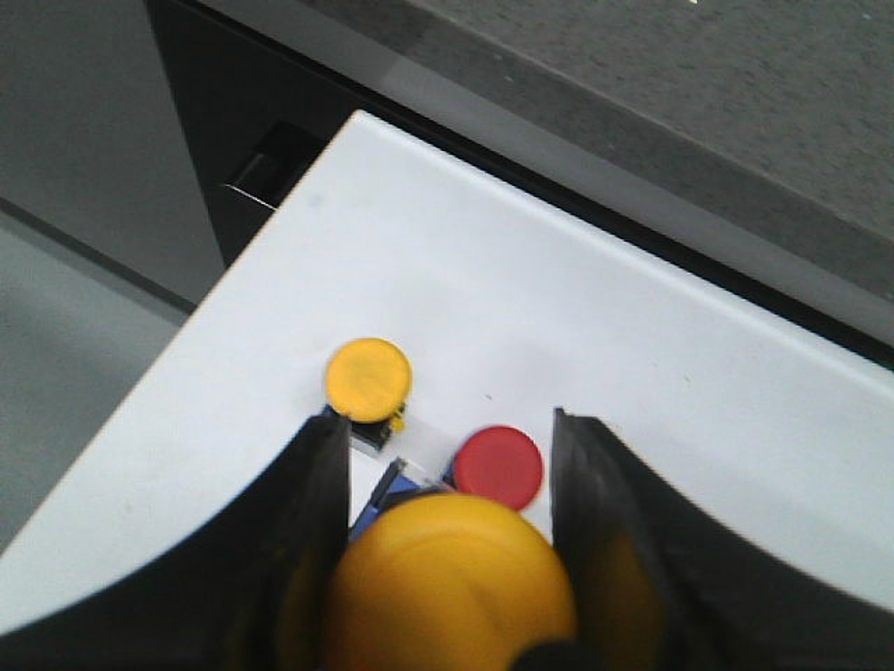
The yellow button located at x=368, y=373 width? I need it in inches. Format: JSON
=> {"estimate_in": 1.4}
